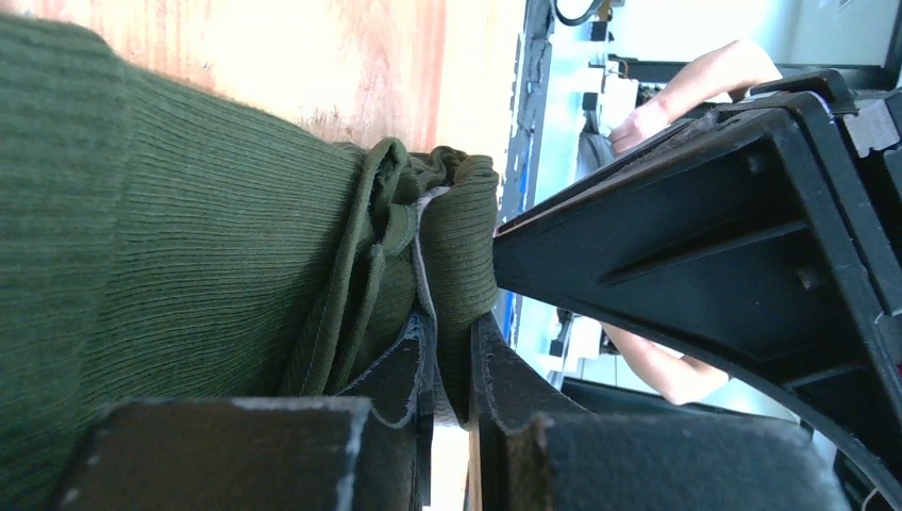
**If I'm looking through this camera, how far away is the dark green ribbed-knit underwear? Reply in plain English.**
It's 2.9 inches away.

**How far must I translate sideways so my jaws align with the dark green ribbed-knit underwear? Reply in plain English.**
Looks like 1.5 inches to the left.

